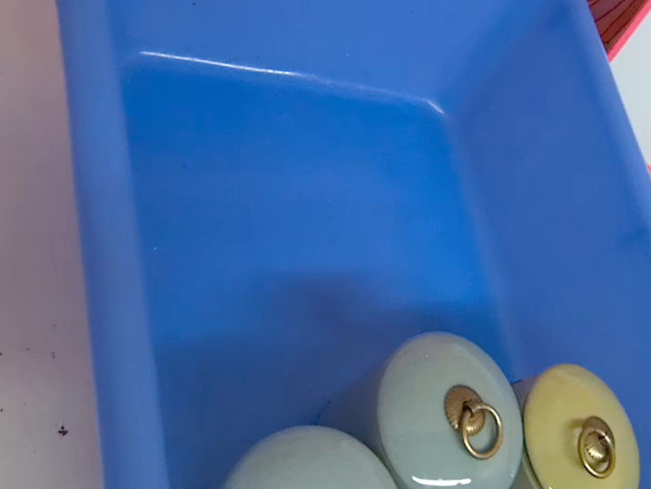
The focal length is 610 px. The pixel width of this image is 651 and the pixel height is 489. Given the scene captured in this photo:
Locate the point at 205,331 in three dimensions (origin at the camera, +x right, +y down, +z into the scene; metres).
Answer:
(-0.063, 0.046, 0.337)

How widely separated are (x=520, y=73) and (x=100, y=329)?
0.342 meters

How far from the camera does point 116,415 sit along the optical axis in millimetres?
181

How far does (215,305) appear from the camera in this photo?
346 mm

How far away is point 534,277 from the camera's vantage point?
40.6 centimetres

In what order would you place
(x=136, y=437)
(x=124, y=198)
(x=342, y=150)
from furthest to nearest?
(x=342, y=150), (x=124, y=198), (x=136, y=437)

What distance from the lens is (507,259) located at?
0.429 meters

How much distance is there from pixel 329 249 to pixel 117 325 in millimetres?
210

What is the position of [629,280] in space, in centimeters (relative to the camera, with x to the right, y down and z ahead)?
(18.1, 2.0, 34.2)

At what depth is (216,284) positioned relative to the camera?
1.155ft

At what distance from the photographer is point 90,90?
0.227 metres

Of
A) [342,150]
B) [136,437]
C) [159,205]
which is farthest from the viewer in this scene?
[342,150]

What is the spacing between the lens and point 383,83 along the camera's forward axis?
456 mm

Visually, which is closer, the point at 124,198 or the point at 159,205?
the point at 124,198

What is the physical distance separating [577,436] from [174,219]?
0.798ft

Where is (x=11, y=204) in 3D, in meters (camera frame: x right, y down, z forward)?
(-0.153, -0.016, 0.330)

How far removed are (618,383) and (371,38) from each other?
262 millimetres

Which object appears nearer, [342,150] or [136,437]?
[136,437]

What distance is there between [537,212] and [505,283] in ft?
0.172

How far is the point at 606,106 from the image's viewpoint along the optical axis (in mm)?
370

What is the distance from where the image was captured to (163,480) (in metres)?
0.179

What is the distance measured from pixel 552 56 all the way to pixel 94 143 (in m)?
0.308
